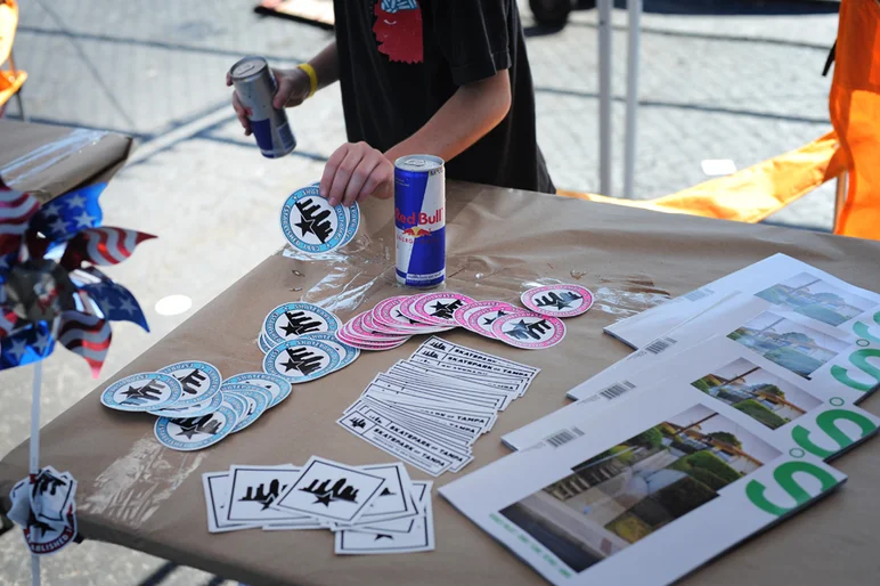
[request] Is the breadth of the red bull can located at (420, 220) smaller than 1 inch?
[reply] no
[request] Before I go further, how long is the red bull can located at (420, 220)?
[reply] 5.2 inches
[request] Between the sticker with star located at (332, 491) and the red bull can located at (420, 220), which is nearer the lens?
[reply] the sticker with star
[request] What's the straight distance from the sticker with star located at (332, 491) over to the red bull can located at (420, 220)?
[reply] 12.6 inches
